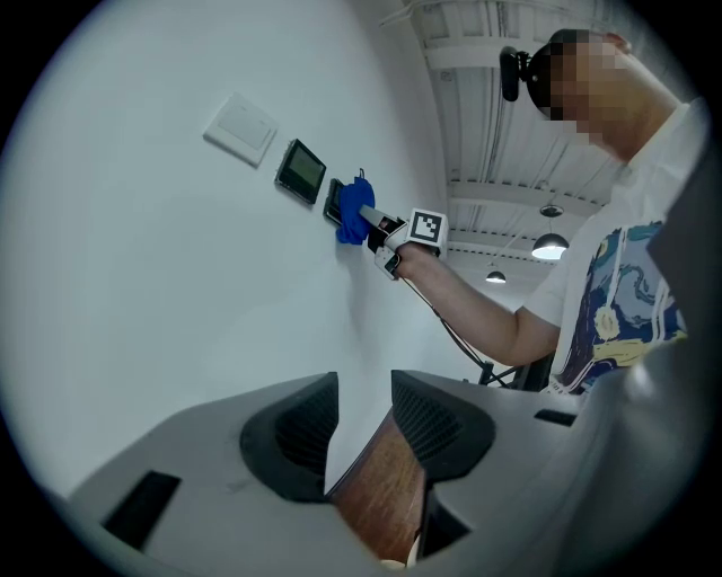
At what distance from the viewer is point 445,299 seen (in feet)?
0.957

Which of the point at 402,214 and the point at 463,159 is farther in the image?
the point at 463,159

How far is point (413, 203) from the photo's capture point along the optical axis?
91.5 centimetres

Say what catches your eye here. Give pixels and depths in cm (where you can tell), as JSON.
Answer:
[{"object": "screen", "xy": [301, 172], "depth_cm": 25.4}, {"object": "blue cloth", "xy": [355, 211], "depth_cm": 36.9}, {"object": "white switch plate", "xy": [239, 125]}]

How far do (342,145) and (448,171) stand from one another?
255.8 cm

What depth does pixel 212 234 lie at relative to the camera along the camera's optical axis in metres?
0.168

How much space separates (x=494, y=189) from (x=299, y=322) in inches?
117.56

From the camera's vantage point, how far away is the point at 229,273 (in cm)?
19.7

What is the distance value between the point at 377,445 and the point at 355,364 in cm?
128.1

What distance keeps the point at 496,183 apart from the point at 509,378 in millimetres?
3998

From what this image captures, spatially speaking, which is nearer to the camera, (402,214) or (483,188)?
(402,214)

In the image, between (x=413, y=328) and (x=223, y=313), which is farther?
(x=413, y=328)

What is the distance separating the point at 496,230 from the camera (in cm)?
323.7

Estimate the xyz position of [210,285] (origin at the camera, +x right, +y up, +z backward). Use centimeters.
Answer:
(-19.5, 0.3, -17.6)

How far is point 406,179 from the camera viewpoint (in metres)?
0.760

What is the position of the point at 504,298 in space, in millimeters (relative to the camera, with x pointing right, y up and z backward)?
(3958, -291, -3928)

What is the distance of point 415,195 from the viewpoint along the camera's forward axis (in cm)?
94.8

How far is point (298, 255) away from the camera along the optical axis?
0.982 feet
